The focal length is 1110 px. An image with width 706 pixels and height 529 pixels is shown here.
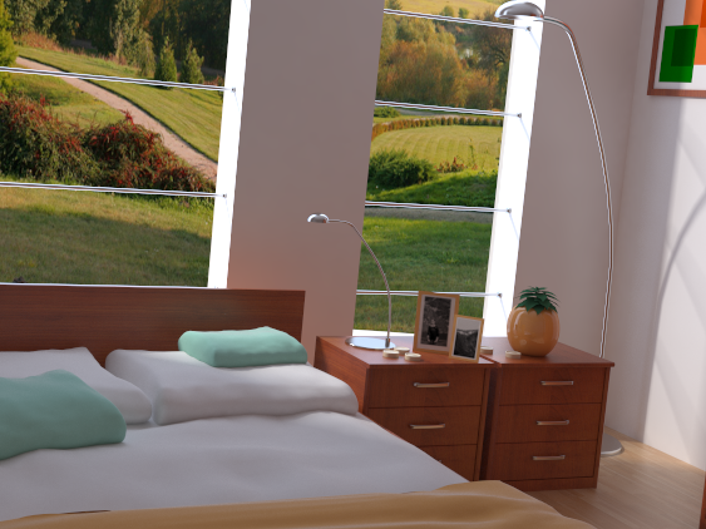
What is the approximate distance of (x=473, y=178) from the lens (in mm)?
6220

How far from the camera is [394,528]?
229 centimetres

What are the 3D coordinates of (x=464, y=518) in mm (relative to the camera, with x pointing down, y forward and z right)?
(535, 2423, 232)

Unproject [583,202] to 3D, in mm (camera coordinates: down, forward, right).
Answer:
(-248, 4501, 905)

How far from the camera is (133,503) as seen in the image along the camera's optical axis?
2.35 metres

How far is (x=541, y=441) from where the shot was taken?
12.2 feet

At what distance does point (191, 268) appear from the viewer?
235 inches

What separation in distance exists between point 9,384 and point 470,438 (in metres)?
1.53

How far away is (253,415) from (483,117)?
137 inches

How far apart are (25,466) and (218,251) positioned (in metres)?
1.60

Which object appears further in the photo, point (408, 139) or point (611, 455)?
point (408, 139)

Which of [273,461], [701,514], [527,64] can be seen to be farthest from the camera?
[527,64]

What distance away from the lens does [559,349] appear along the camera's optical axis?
3.90m

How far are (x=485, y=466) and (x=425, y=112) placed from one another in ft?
9.53

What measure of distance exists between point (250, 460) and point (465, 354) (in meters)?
1.06

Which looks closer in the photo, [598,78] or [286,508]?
[286,508]

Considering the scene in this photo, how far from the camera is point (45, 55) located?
5.48 m

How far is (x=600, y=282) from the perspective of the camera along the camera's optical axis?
460cm

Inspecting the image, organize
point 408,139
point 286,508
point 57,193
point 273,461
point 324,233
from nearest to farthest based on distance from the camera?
1. point 286,508
2. point 273,461
3. point 324,233
4. point 57,193
5. point 408,139

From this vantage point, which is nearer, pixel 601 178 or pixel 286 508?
pixel 286 508

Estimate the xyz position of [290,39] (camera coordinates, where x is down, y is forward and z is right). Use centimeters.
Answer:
(-78, 383, -22)

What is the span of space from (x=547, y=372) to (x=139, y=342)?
1.31 meters

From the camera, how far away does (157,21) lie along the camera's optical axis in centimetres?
568
